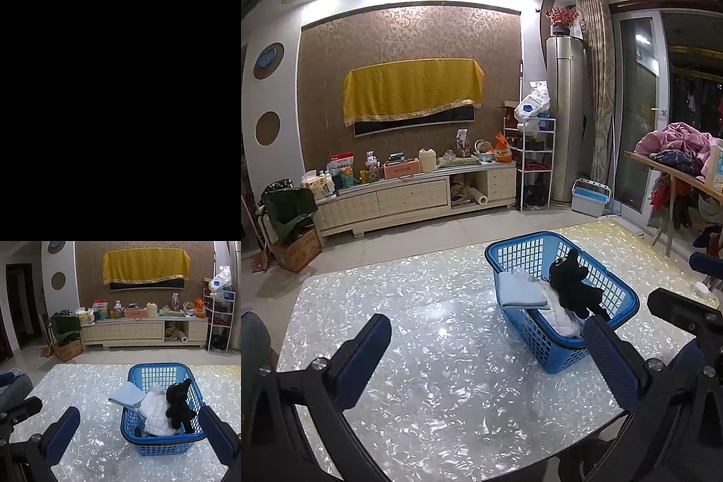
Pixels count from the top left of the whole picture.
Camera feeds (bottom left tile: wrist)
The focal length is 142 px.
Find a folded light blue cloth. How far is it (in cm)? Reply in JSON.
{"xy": [127, 395], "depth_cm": 30.9}
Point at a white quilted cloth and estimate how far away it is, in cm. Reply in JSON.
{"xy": [158, 416], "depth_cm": 34.2}
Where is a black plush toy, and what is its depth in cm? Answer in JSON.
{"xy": [179, 405], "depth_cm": 32.9}
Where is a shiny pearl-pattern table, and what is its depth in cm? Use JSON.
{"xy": [92, 384], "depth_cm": 56.9}
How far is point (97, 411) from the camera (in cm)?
44.3
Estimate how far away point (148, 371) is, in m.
0.44
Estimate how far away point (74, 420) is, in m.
0.09
